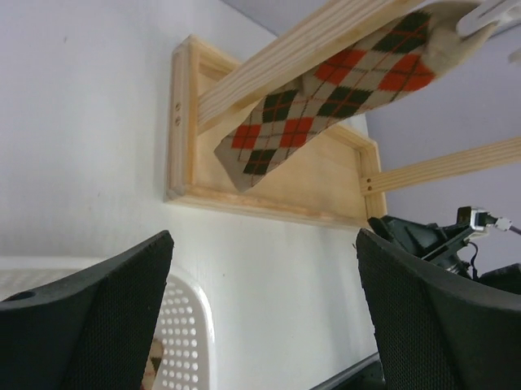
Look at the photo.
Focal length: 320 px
Question: In an upside-down mirrored copy of this picture, flipped only top to bottom, which half holds the dangling white clip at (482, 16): right or left?
Answer: Right

Question: Poking the dangling white clip so it moves toward the image's vertical centre line: right or left side?
Answer: Right

